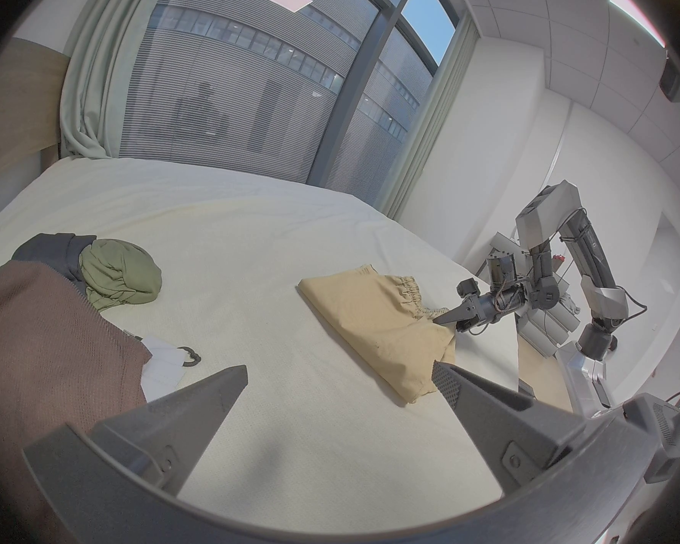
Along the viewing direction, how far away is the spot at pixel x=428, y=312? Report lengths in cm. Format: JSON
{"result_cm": 40.1}

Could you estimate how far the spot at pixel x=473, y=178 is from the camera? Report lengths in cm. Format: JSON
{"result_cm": 160.8}

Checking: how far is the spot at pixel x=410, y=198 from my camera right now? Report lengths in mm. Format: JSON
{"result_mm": 2017}

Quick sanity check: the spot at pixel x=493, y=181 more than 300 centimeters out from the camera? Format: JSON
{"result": false}

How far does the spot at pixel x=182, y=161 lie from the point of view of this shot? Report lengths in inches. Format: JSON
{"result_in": 32.1}

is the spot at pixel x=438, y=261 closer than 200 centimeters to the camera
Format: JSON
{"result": true}

